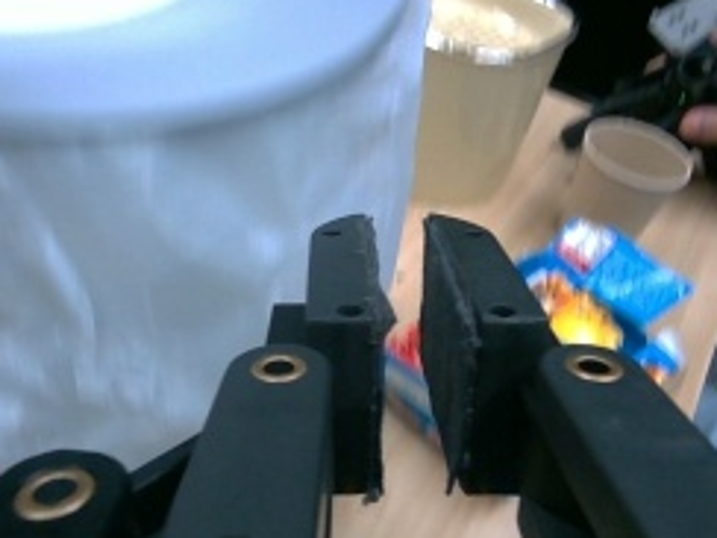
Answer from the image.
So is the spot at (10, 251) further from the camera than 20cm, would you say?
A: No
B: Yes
A
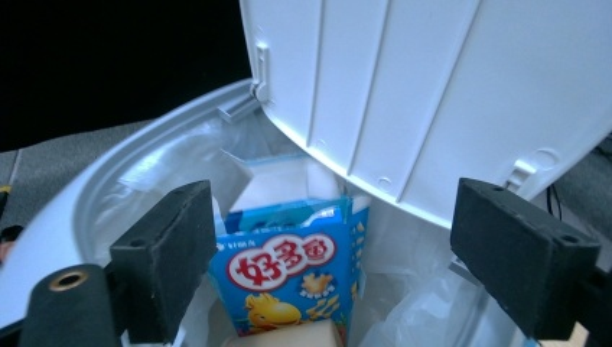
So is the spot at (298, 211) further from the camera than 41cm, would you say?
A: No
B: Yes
A
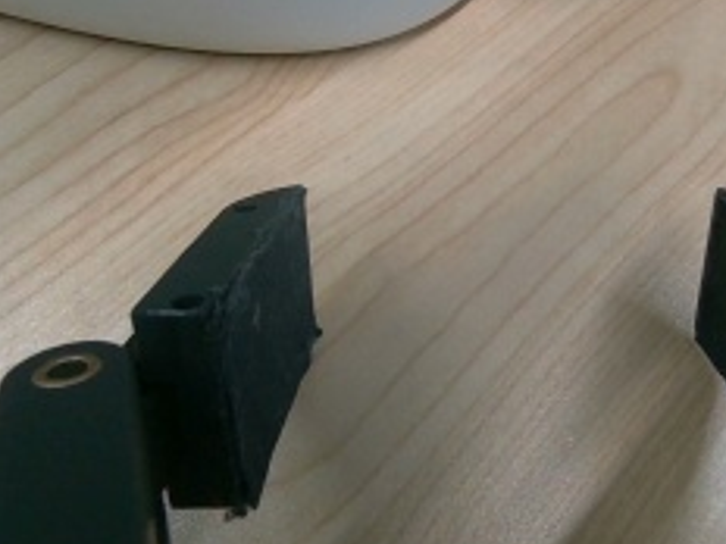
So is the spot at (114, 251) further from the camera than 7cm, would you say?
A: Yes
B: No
A
